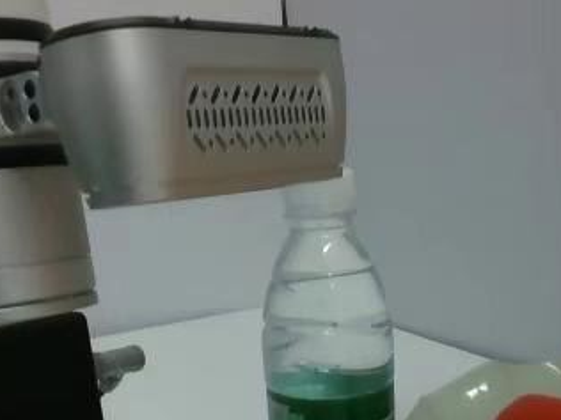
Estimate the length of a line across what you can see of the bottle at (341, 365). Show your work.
Physical size: about 5.8 cm
Edge pixels: (264, 371), (394, 361)
Apparent size = sqrt((394 - 264)^2 + (371 - 361)^2) = 130 px
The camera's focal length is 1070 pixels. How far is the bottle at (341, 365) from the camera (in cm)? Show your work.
Distance from the camera = focal length * physical size / apparent size = 1070 * 5.8 / 130 = 47.7 cm
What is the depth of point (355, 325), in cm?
46.7
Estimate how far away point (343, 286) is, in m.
0.47
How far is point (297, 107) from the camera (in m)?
0.30
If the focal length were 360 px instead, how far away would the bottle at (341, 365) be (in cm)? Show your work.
Distance from the camera = focal length * physical size / apparent size = 360 * 5.8 / 130 = 16.1 cm
